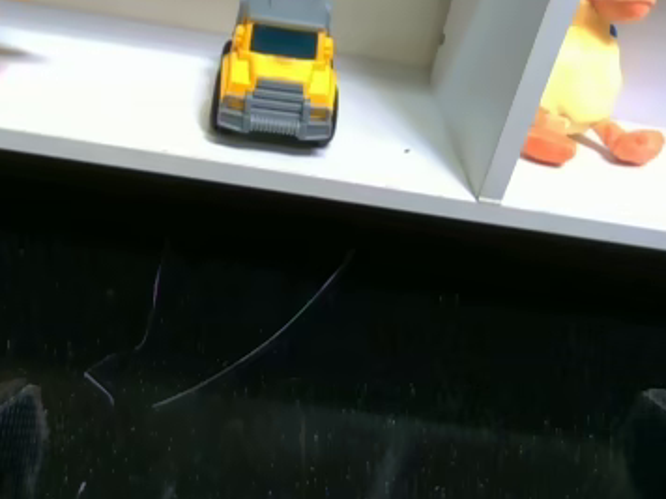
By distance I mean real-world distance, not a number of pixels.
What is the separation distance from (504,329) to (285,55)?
0.676 ft

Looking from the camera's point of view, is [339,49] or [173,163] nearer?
[173,163]

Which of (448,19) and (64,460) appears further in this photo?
(448,19)

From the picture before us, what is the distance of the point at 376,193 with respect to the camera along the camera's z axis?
30.9 centimetres

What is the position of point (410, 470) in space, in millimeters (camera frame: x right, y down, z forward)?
(35, 100, 277)

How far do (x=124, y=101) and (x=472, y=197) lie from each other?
0.197m

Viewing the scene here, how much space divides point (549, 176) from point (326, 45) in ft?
0.481

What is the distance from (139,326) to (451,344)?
17.5cm

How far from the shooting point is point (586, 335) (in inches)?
15.09

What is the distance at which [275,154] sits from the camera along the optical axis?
1.026ft

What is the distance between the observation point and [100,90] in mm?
337

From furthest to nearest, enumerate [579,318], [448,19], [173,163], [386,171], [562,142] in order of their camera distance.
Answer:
[448,19] → [579,318] → [562,142] → [386,171] → [173,163]

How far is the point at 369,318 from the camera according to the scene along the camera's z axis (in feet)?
1.168

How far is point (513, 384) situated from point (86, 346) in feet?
0.741

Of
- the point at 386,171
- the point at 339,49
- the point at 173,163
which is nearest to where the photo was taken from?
the point at 173,163

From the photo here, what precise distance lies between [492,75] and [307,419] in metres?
0.198

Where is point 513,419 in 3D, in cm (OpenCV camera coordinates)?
(9.2, 8.7, 31.5)

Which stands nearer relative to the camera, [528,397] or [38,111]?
[38,111]

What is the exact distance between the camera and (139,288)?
1.114ft

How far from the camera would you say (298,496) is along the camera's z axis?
0.834 feet

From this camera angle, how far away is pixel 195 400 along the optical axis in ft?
0.932

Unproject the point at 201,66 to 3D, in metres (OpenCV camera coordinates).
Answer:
(-0.088, -0.122, 0.396)

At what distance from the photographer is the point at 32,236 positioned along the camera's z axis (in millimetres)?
358
